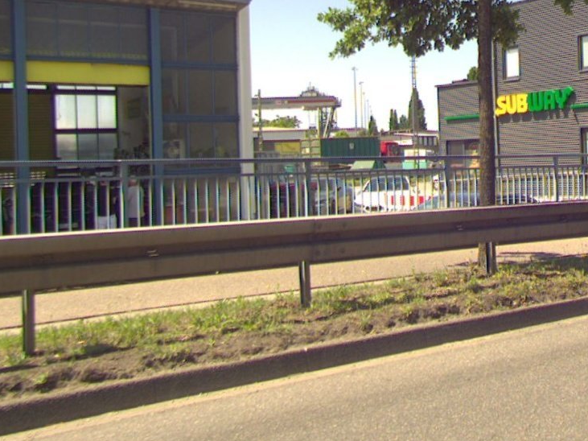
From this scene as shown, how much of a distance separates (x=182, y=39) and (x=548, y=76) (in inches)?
524

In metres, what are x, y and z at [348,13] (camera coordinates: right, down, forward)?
(0.62, -2.23, 8.86)

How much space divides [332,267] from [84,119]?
23538mm

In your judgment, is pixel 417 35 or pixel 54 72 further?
pixel 54 72

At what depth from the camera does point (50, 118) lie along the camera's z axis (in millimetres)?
30045

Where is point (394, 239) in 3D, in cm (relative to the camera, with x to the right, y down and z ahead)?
(81, 15, 634)

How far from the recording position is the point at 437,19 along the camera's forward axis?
27.2 ft

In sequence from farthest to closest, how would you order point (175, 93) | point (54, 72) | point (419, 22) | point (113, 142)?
point (113, 142)
point (175, 93)
point (54, 72)
point (419, 22)

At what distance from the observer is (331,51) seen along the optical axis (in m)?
8.69

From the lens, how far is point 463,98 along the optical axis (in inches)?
1238

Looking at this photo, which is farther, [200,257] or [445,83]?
[445,83]

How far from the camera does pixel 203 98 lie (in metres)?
24.1

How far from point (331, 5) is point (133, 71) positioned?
41.8 feet

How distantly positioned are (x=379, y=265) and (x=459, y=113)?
23738 mm

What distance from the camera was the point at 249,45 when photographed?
22.0m

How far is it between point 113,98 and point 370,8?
23.9 metres

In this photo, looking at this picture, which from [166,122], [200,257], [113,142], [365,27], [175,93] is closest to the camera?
[200,257]

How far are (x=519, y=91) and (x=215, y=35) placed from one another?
11.8 metres

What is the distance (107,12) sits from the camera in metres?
20.3

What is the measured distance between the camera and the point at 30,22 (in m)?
19.5

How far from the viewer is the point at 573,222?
7.37 metres

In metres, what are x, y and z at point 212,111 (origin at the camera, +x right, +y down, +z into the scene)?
(-2.08, -2.80, 21.77)

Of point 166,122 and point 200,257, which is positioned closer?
point 200,257
